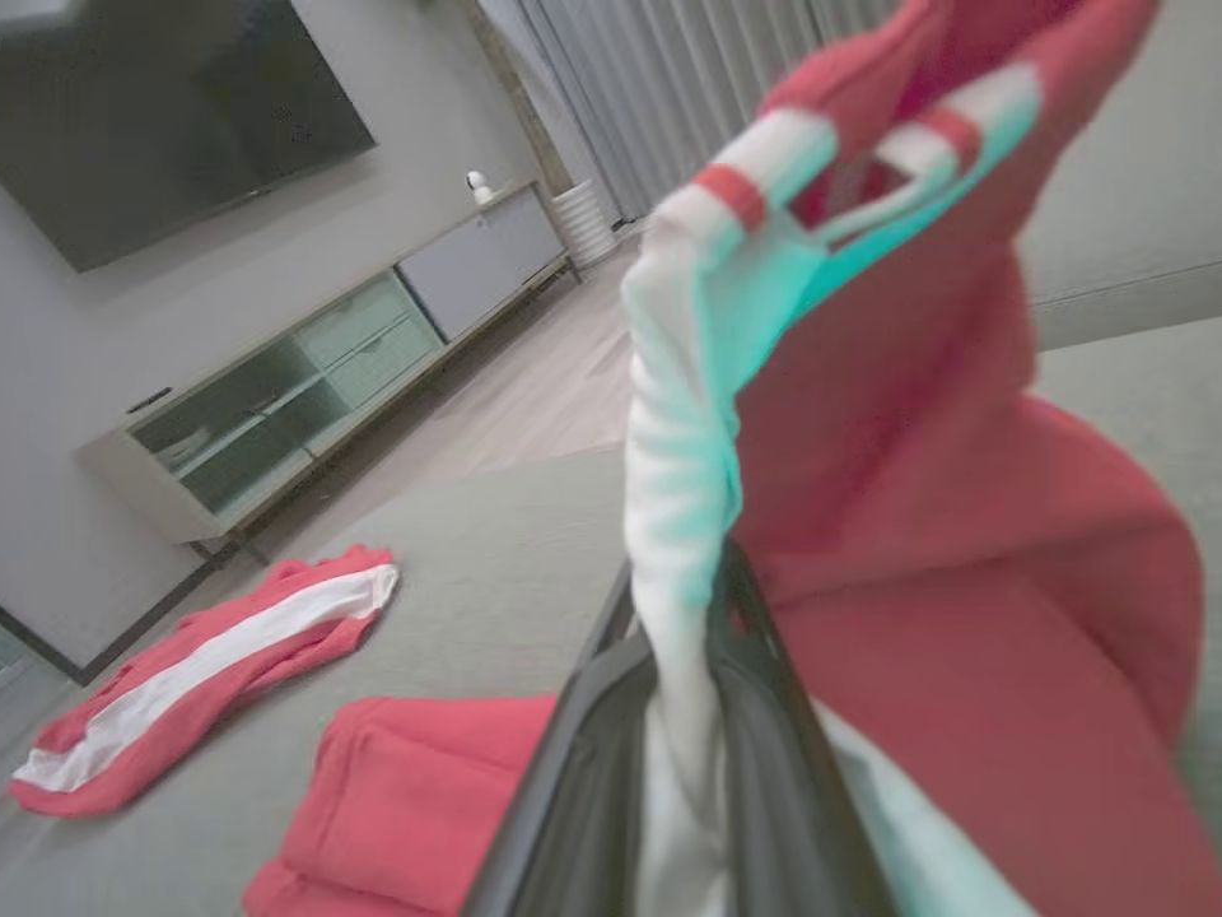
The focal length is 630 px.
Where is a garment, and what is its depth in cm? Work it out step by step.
Location: (285, 628)
Endpoints: (19, 802), (389, 553)
Size in the image = √((389 − 19)² + (802 − 553)²) = 446 px
Actual size ≈ 25.8 cm
Distance = focal length × actual size ÷ size in the image = 630 × 25.8 ÷ 446 = 36.4 cm
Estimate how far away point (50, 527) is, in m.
1.644
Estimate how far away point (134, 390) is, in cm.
180.7
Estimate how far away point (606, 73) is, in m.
3.359
